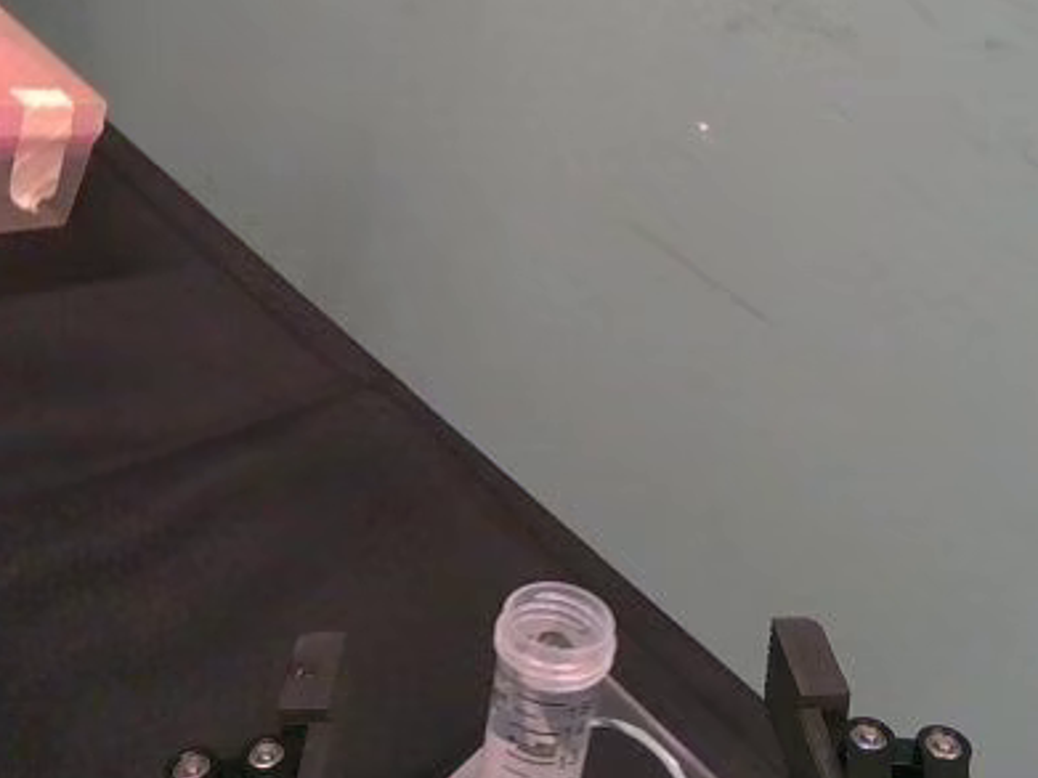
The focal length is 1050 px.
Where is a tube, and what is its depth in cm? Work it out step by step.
Location: (537, 755)
Opposite edges: (486, 729), (589, 742)
Span in pixels = √((589 − 486)² + (742 − 729)²) = 104 px
True span ≈ 1.6 cm
Depth = focal length × true span ÷ span in pixels = 1050 × 1.6 ÷ 104 = 16.2 cm
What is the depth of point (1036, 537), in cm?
63.2
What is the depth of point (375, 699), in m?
0.290
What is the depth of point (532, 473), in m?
0.821
